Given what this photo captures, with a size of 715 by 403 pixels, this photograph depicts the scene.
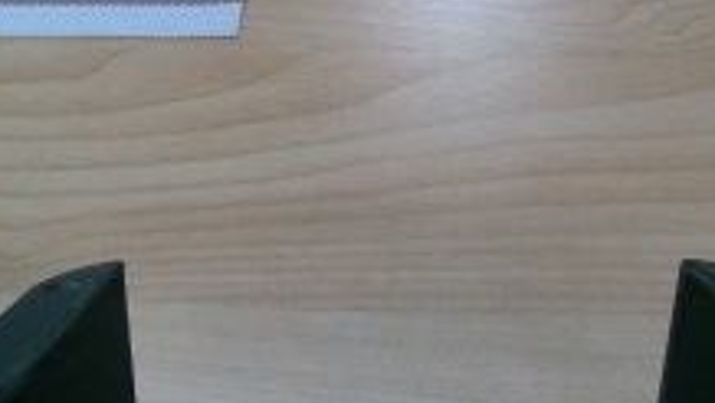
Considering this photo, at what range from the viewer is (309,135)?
0.190m

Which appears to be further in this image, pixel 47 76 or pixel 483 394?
pixel 47 76

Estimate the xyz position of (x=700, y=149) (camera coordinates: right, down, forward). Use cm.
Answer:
(8.7, -1.3, 18.5)

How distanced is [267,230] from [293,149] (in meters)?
0.027

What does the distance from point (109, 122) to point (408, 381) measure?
109mm

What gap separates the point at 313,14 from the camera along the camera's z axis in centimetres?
22.1

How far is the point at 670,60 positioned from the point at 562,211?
65 mm

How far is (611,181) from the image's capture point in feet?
0.587

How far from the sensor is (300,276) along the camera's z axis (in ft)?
0.537

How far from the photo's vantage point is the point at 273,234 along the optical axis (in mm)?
171

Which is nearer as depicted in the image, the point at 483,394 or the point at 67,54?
the point at 483,394

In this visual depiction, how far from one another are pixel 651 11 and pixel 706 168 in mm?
62

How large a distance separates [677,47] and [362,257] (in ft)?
0.375

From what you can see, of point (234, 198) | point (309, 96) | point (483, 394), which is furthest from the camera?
point (309, 96)

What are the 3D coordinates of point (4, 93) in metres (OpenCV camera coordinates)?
(-0.101, -0.031, 0.203)

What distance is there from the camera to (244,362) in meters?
0.151

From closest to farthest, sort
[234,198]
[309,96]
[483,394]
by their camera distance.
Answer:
[483,394] < [234,198] < [309,96]

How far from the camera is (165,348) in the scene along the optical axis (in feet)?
0.501

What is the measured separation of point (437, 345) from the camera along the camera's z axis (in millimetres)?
152

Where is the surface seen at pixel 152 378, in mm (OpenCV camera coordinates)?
(-44, 38, 148)

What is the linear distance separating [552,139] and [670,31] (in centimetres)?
5.8

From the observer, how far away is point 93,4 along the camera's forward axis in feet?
0.741
